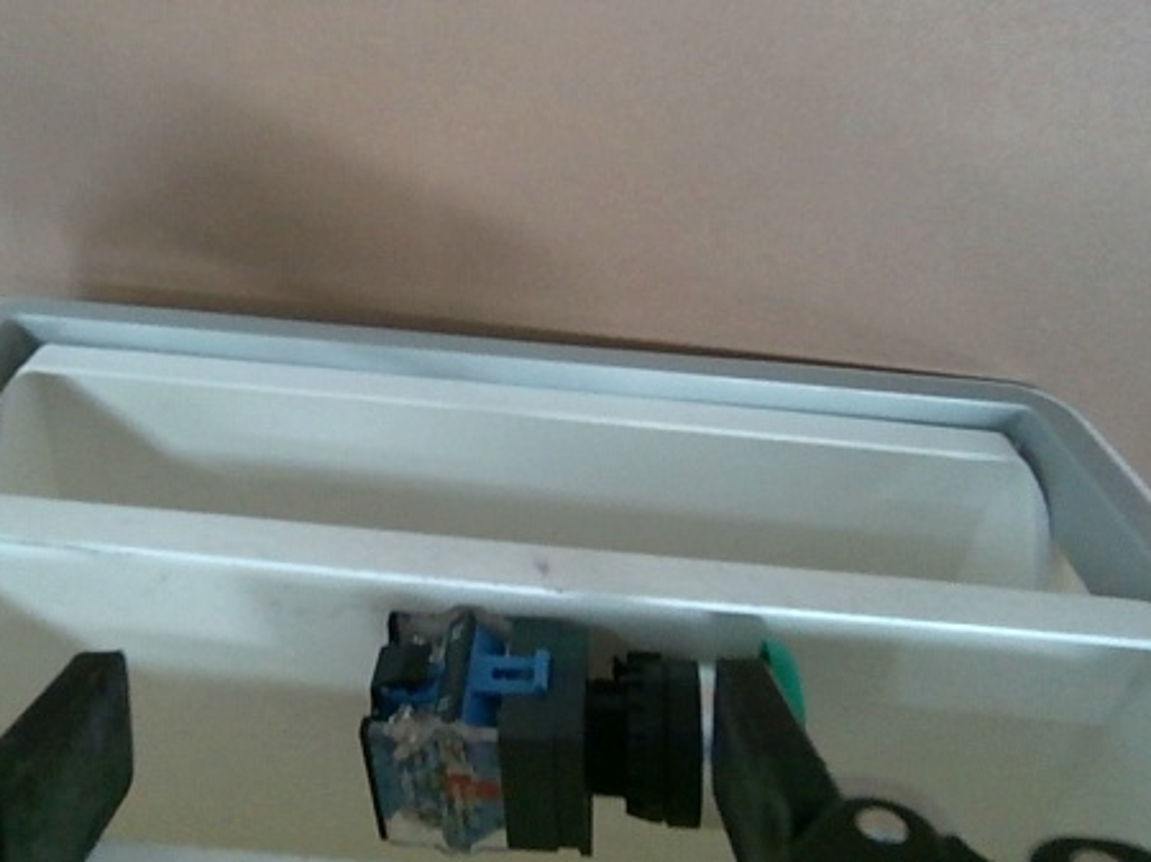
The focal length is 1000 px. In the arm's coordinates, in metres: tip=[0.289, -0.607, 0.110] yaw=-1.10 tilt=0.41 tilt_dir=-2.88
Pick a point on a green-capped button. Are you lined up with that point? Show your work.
Green-capped button: pixel (530, 722)
Spot straight below the gripper: (421, 713)
Offset right in the picture ~ 0.018 m
Offset up in the picture ~ -0.007 m
Picture right, in the arm's axes = (cos(yaw), sin(yaw)) = (cos(-1.10), sin(-1.10)) = (0.454, -0.891)
Picture up, in the arm's axes = (-sin(yaw), cos(yaw)) = (0.891, 0.454)
Move = offset right * picture right + offset up * picture up = 0.018 * (0.454, -0.891) + (-0.007) * (0.891, 0.454) = (0.002, -0.019) m
New position = tip + move = (0.289, -0.607) + (0.002, -0.019) = (0.291, -0.626) m
Distance to move = sqrt(0.002**2 + (-0.019)**2) = 0.019 m
Lined up (within 0.02 m)? 0.019 < 0.02, so yes
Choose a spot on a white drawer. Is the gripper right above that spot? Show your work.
White drawer: pixel (502, 571)
Spot straight below the gripper: (421, 713)
Offset right in the picture ~ 0.012 m
Offset up in the picture ~ 0.008 m
Picture right, in the arm's axes = (cos(yaw), sin(yaw)) = (cos(-1.10), sin(-1.10)) = (0.454, -0.891)
Picture up, in the arm's axes = (-sin(yaw), cos(yaw)) = (0.891, 0.454)
Move = offset right * picture right + offset up * picture up = 0.012 * (0.454, -0.891) + 0.008 * (0.891, 0.454) = (0.013, -0.007) m
New position = tip + move = (0.289, -0.607) + (0.013, -0.007) = (0.302, -0.614) m
Distance to move = sqrt(0.013**2 + (-0.007)**2) = 0.015 m
Lined up (within 0.02 m)? 0.015 < 0.02, so yes
